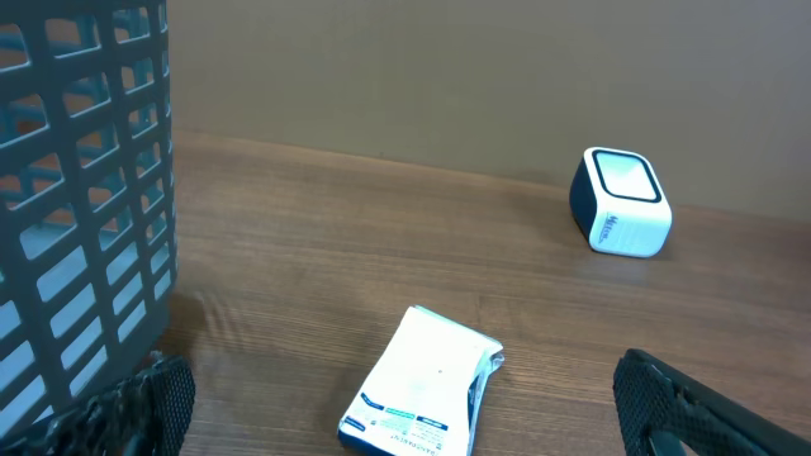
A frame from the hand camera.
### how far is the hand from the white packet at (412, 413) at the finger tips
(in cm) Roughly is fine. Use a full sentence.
Measured from the fingertips, the white packet is 17 centimeters away.

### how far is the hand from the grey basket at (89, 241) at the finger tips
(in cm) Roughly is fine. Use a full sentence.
Measured from the fingertips, the grey basket is 18 centimeters away.

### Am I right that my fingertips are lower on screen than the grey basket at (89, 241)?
Yes.

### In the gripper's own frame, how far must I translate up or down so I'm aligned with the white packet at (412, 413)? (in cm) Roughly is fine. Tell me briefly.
Shift 14 centimeters down.

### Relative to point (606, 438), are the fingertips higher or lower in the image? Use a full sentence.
The fingertips are higher in the image.

